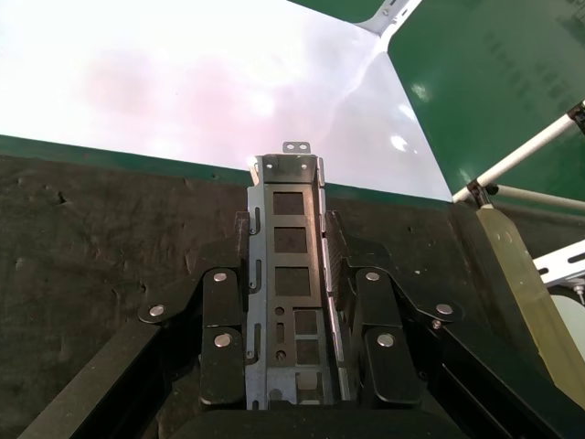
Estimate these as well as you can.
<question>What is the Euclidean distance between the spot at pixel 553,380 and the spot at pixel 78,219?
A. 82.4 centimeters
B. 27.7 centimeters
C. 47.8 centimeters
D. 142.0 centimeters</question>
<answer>B.</answer>
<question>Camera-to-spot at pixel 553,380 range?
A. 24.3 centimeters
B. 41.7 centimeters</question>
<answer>A.</answer>
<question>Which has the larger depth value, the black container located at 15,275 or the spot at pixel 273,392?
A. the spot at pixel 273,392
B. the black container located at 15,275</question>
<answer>B.</answer>
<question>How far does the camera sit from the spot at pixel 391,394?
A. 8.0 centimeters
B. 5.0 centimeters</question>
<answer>A.</answer>
